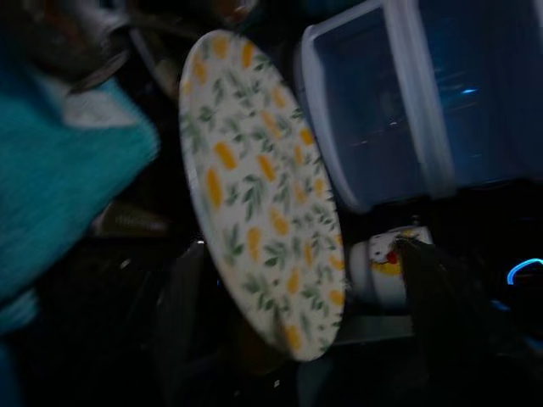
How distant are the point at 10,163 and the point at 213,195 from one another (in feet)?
0.26

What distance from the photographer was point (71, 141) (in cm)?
10.7

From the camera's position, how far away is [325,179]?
1.047ft

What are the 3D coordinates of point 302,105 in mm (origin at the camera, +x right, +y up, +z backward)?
(32, 98, -369)

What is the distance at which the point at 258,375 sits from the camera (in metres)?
0.18

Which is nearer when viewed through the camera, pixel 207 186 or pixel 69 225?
pixel 69 225

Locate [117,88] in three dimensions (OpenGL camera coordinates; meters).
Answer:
(-0.061, 0.043, -0.136)

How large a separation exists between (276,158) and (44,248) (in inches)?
6.89

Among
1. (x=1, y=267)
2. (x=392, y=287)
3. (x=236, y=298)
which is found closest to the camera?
(x=1, y=267)

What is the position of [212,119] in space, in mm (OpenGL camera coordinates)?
(-31, 40, -177)

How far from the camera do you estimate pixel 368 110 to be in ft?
1.28

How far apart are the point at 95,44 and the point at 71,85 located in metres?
0.02

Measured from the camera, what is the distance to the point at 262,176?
216 mm

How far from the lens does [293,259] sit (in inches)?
9.01

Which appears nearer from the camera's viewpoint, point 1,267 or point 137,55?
point 1,267

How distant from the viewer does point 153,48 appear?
173 mm

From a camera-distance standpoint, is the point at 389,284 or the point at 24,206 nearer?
the point at 24,206

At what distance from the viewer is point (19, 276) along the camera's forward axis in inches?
3.10

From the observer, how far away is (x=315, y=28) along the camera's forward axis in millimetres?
392

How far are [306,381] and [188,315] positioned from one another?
0.535ft

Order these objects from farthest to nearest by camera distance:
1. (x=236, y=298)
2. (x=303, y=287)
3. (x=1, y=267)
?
(x=303, y=287) > (x=236, y=298) > (x=1, y=267)

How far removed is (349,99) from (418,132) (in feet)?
0.34

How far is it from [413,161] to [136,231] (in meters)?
0.30
